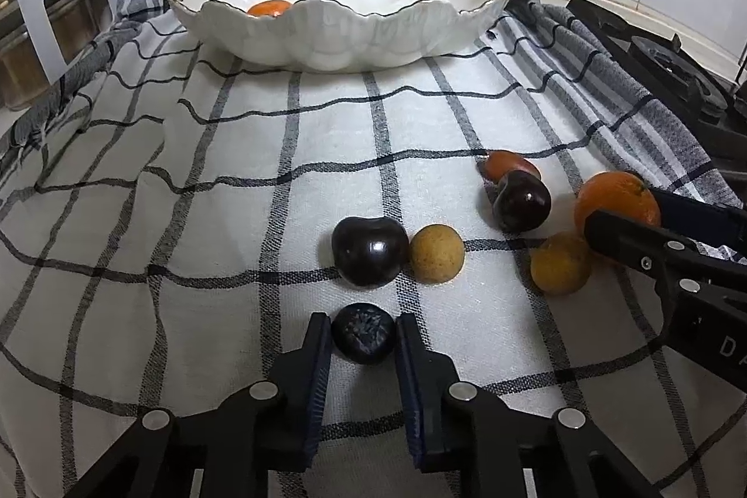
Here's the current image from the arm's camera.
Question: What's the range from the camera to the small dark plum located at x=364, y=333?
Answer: 4.6 inches

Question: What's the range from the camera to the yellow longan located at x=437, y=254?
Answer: 5.2 inches

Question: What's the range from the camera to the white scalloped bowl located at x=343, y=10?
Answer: 6.3 inches

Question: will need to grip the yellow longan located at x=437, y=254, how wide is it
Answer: 0.8 inches

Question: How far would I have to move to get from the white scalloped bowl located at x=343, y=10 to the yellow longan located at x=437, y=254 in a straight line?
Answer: 5.1 inches

